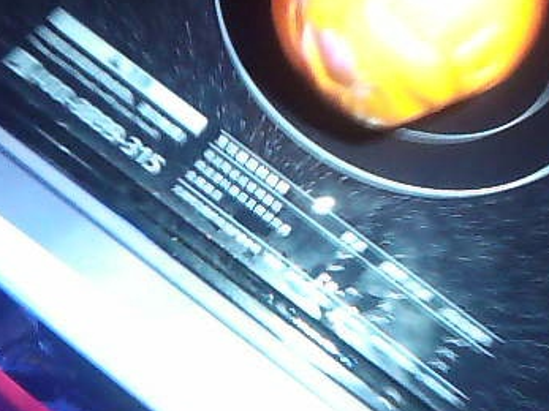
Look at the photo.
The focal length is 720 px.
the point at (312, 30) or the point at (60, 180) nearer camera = the point at (312, 30)
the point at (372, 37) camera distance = 19.4 centimeters
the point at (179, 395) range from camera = 26.6 centimeters
